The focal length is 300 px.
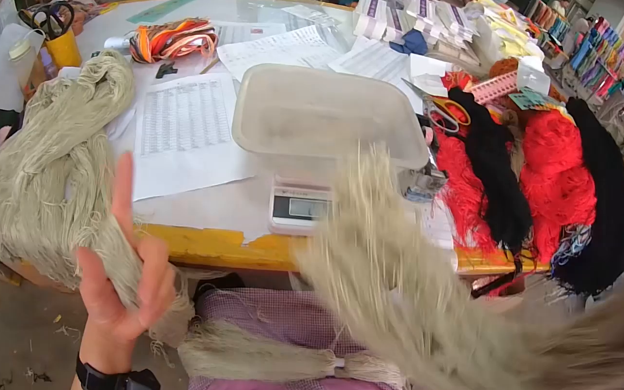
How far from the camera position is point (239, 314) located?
540 mm

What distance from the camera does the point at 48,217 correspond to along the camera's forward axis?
0.330m

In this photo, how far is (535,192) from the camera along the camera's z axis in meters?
0.488

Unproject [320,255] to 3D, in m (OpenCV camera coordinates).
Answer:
(0.008, 0.060, 0.289)

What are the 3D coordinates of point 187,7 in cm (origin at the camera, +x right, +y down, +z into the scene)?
(-41.2, -63.8, 79.2)

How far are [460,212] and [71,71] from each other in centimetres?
92.5

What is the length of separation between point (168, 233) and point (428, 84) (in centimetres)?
69.5

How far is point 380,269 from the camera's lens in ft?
0.914

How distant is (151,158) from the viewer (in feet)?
1.488

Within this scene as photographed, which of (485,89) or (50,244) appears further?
(485,89)

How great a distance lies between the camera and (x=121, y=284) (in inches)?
8.27

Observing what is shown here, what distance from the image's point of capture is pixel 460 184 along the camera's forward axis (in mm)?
536

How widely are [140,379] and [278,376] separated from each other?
26.0cm

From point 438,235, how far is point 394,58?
55.4 cm

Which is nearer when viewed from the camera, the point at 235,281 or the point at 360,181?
the point at 360,181

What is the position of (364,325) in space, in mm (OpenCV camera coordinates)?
(49, 121, 255)

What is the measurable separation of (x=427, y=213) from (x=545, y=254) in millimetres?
303

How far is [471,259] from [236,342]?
1.421 ft

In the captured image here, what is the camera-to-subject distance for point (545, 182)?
47.0 cm

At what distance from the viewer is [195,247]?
0.382 meters
